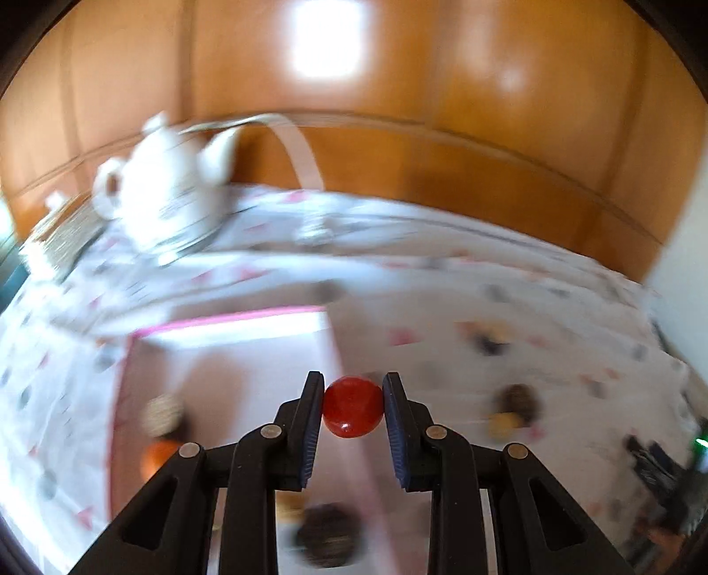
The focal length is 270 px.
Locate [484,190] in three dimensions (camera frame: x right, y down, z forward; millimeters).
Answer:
(218, -194, 379)

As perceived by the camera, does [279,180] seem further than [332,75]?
Yes

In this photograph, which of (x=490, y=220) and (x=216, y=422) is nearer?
(x=216, y=422)

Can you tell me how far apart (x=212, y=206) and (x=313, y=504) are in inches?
14.29

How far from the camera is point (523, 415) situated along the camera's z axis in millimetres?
196

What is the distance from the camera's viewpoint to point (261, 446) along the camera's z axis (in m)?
0.07

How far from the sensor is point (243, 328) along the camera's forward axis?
0.23 metres

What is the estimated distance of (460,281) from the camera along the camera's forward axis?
1.067 feet

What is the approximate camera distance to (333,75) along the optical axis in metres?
0.27

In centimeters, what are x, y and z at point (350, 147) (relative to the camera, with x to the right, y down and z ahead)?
(-0.2, -24.0, 35.4)

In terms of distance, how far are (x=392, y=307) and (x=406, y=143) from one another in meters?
0.25

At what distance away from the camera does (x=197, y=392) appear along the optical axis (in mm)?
195

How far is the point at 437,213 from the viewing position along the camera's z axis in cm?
40.4

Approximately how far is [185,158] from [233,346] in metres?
0.24

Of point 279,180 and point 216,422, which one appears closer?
point 216,422

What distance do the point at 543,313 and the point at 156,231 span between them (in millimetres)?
537

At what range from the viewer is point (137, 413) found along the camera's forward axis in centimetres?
16.8
